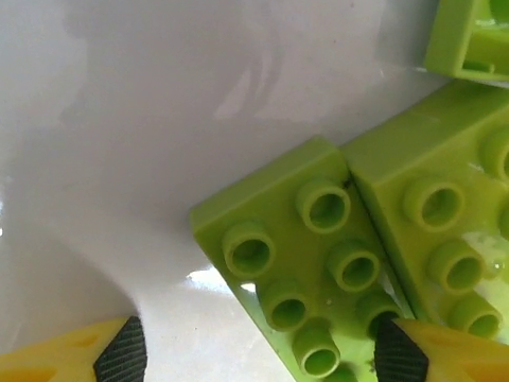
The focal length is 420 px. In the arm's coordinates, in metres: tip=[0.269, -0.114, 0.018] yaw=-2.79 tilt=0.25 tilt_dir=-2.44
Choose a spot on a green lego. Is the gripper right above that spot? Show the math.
Green lego: pixel (311, 290)
Where the gripper would land: (259, 338)
Error right in the image ≈ 0.009 m
Error up in the image ≈ 0.016 m
Image right, in the arm's axes = (cos(yaw), sin(yaw)) = (cos(-2.79), sin(-2.79)) = (-0.939, -0.344)
Image up, in the arm's axes = (-sin(yaw), cos(yaw)) = (0.344, -0.939)
Move = error right × image right + error up × image up = 0.009 × (-0.939, -0.344) + 0.016 × (0.344, -0.939) = (-0.003, -0.018) m
Target = tip + move = (0.269, -0.114) + (-0.003, -0.018) = (0.266, -0.132) m
Length of the move = √((-0.003)² + (-0.018)²) = 0.018 m
Lined up (within 0.02 m)? 0.018 < 0.02, so yes
